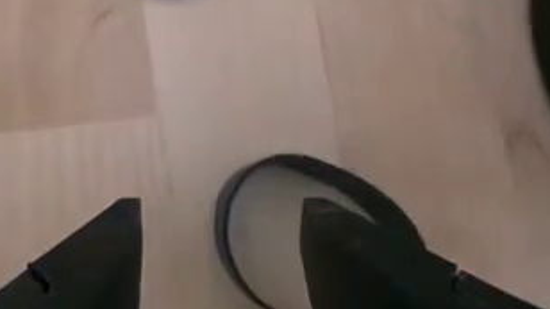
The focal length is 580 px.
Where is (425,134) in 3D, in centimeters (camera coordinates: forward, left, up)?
(16.6, -3.9, 0.6)

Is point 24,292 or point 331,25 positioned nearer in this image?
point 24,292

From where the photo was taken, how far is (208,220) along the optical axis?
147 millimetres

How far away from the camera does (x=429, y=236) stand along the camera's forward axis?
162 millimetres

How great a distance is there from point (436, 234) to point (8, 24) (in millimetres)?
124

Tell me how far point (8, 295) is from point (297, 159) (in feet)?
0.32

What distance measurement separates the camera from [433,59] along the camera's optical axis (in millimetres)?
169

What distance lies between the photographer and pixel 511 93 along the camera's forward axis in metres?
0.17

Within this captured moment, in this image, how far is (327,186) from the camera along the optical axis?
6.15 inches

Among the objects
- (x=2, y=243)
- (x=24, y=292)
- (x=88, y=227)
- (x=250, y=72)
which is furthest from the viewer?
(x=250, y=72)

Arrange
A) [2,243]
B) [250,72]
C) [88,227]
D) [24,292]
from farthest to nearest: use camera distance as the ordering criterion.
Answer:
[250,72] > [2,243] > [88,227] > [24,292]

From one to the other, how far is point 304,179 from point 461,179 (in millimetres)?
43

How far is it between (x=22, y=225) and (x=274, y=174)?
2.55 inches

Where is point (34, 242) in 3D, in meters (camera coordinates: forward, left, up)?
(0.135, 0.058, -0.022)

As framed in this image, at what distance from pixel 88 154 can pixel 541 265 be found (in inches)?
4.80

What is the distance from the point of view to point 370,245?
0.09 meters

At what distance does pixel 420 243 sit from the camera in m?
0.16

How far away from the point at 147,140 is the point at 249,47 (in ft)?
0.12

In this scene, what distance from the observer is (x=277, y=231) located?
0.15 meters

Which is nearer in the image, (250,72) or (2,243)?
(2,243)

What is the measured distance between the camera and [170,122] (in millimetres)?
147

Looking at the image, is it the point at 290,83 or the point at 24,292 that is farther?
the point at 290,83

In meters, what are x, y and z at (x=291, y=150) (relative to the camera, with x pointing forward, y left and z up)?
(0.155, -0.004, 0.001)
